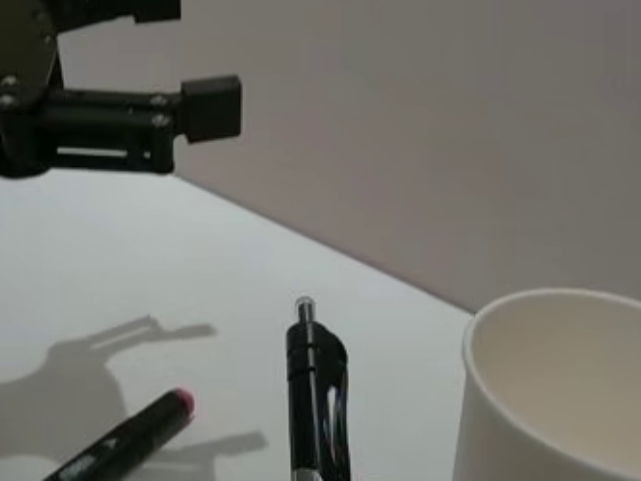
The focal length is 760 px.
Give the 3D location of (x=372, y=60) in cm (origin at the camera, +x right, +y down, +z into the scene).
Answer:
(3.0, -10.3, 44.6)

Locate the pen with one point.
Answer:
(318, 414)

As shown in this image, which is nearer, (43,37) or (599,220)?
(43,37)

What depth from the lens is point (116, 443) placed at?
0.989 ft

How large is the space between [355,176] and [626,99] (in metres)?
0.172

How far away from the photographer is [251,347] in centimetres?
40.1

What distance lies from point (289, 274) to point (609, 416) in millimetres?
239

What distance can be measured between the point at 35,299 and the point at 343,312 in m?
0.172

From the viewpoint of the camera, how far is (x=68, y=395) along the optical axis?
344 millimetres

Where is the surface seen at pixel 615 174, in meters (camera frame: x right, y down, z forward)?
(0.146, -0.032, 0.381)

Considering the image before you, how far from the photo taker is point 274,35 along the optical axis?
1.589 ft

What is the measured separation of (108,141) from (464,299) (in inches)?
11.39

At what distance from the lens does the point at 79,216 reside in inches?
19.41

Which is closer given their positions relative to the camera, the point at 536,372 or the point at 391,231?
the point at 536,372

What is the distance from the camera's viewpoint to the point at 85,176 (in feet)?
1.790

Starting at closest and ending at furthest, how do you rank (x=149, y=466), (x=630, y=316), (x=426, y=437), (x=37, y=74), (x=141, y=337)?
(x=37, y=74) → (x=630, y=316) → (x=149, y=466) → (x=426, y=437) → (x=141, y=337)

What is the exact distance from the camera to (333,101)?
472 mm

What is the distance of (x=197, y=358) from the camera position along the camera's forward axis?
1.260 ft
